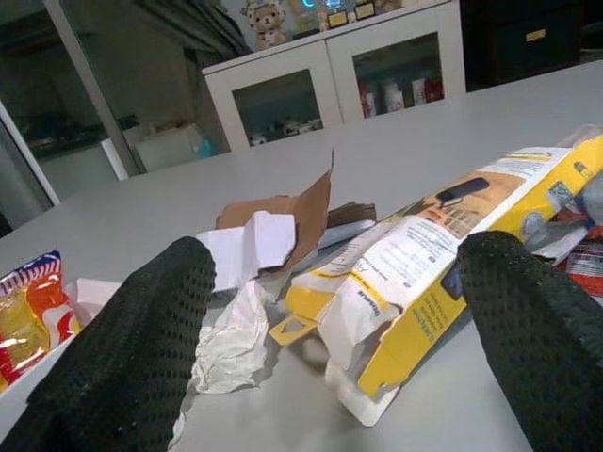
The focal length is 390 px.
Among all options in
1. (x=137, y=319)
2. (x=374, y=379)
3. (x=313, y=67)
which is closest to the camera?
(x=137, y=319)

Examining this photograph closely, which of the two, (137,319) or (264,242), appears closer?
(137,319)

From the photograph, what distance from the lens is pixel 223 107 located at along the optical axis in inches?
45.30

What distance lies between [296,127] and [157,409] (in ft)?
3.86

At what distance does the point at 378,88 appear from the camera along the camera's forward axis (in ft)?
3.81

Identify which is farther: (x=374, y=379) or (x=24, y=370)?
(x=24, y=370)

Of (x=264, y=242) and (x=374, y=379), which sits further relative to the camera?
(x=264, y=242)

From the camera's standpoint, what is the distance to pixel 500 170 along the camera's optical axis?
0.761ft

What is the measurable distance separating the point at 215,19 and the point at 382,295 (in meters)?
1.38

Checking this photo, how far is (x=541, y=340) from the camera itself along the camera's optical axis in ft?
0.22

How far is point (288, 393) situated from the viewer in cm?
23.5

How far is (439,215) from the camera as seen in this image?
22.3 cm

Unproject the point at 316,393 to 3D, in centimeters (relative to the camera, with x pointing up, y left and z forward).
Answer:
(-10.1, -0.8, 23.0)

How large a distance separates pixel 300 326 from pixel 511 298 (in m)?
0.18

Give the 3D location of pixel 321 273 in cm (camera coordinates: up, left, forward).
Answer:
(-3.0, -1.1, 24.1)

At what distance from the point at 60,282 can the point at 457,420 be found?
339 millimetres

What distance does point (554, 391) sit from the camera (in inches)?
2.55

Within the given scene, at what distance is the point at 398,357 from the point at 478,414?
46 mm

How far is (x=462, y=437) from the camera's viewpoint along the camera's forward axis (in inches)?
7.04

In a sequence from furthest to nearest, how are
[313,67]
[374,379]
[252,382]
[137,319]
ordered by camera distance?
[313,67] → [252,382] → [374,379] → [137,319]

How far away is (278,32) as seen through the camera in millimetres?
1277

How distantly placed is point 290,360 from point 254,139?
103.1 cm

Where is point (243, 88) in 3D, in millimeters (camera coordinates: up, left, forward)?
(406, 177, 1134)
